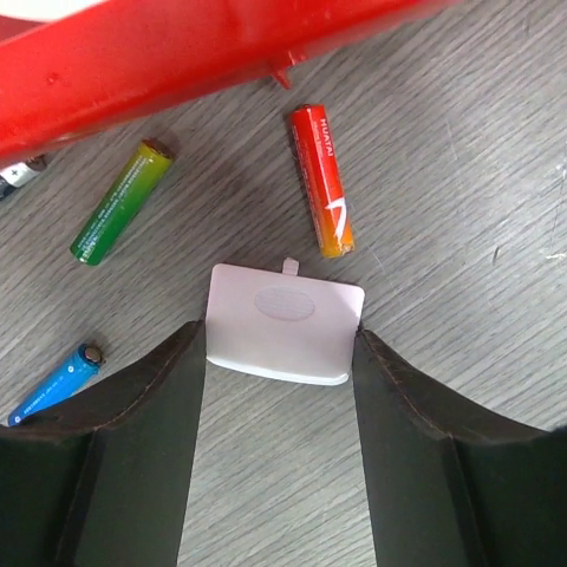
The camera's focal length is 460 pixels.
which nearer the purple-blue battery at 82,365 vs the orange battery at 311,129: the orange battery
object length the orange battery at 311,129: 4.3 centimeters
